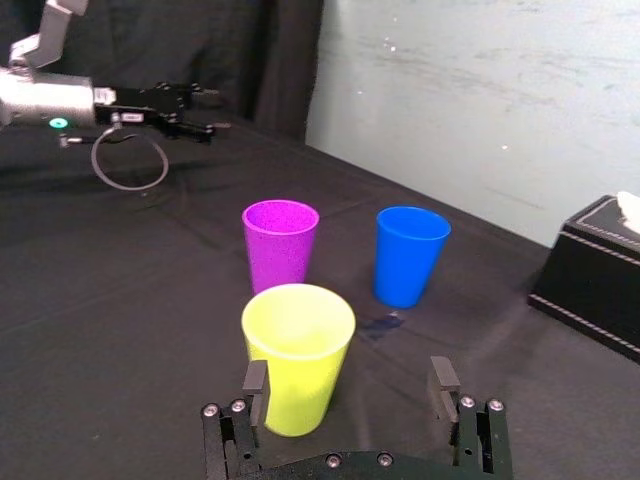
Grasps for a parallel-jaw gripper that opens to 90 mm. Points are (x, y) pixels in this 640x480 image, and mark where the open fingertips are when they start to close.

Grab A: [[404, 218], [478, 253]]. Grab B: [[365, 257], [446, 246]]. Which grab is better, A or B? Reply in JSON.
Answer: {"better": "B", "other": "misses"}

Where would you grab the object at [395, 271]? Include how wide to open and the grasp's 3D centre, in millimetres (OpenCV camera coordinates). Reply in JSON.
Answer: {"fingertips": [[362, 240], [453, 261]], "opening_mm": 85, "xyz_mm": [77, 4, 366]}

